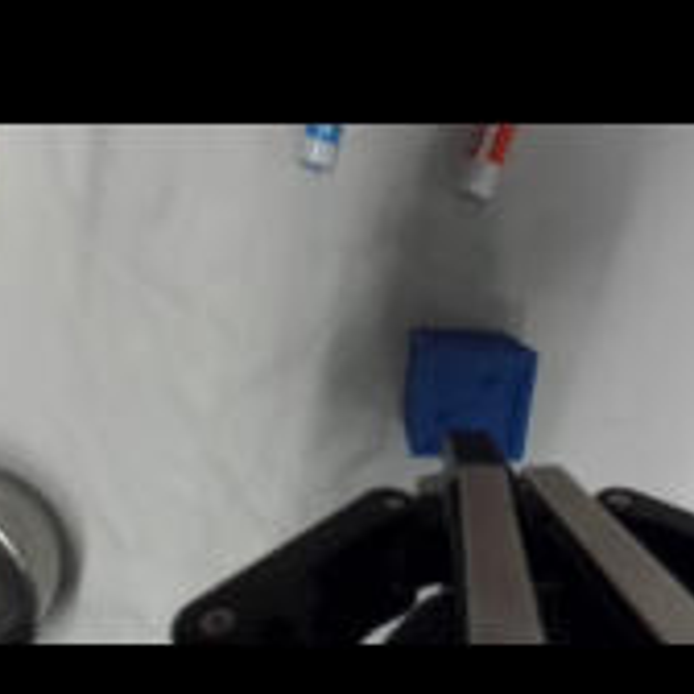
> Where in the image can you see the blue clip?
can't see any blue clip
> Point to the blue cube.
(468, 386)
